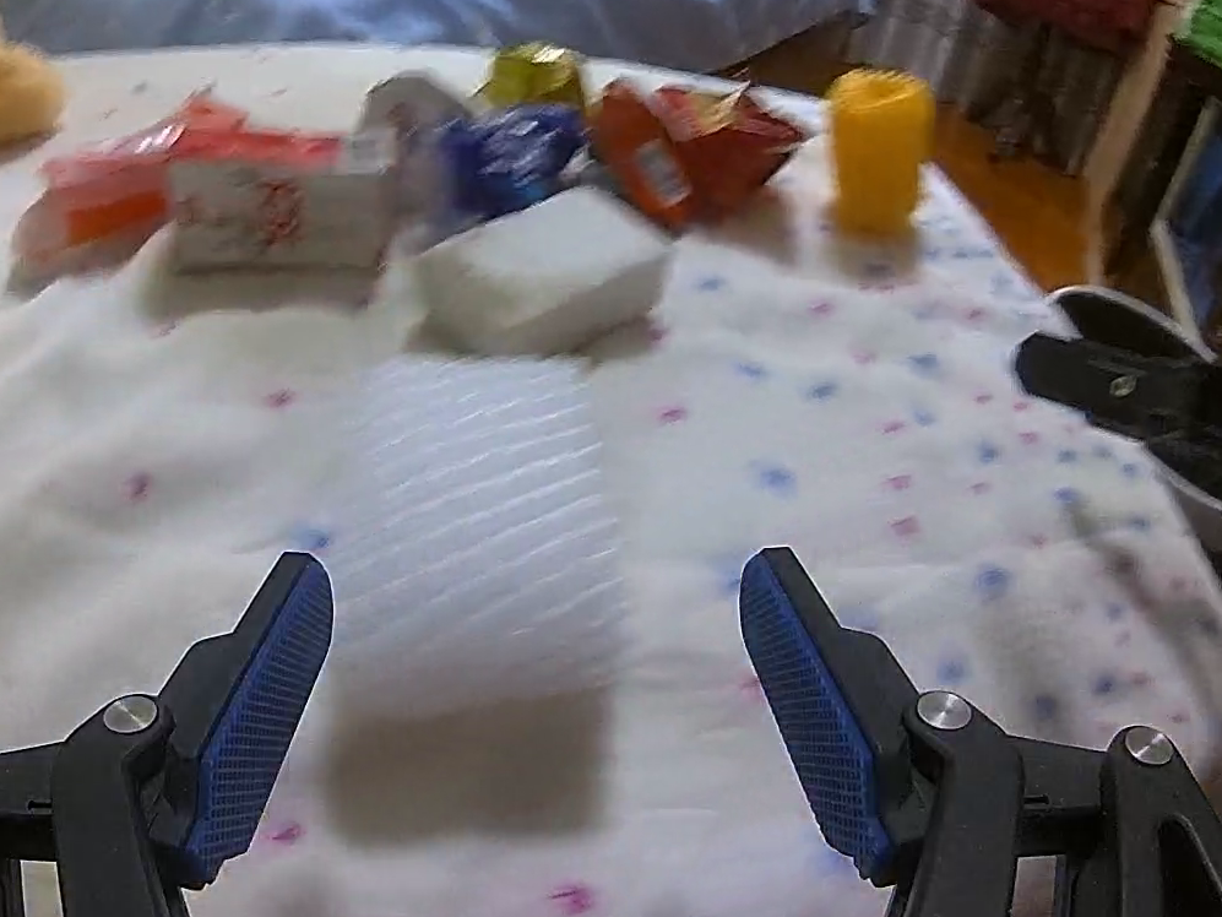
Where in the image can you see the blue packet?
x=508, y=155
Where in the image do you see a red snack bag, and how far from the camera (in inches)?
x=685, y=142, 14 in
